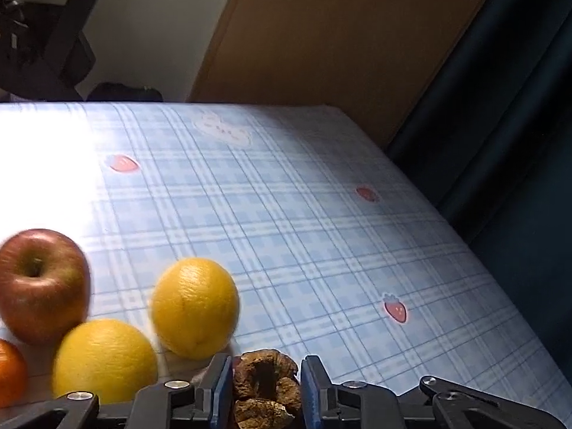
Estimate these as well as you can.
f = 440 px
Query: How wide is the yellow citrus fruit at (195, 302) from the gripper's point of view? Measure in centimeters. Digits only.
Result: 5.2
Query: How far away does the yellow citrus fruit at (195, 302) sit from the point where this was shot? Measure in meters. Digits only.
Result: 0.244
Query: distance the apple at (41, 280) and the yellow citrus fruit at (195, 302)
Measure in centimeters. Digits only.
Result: 8.6
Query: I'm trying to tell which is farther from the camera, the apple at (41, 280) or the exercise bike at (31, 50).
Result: exercise bike
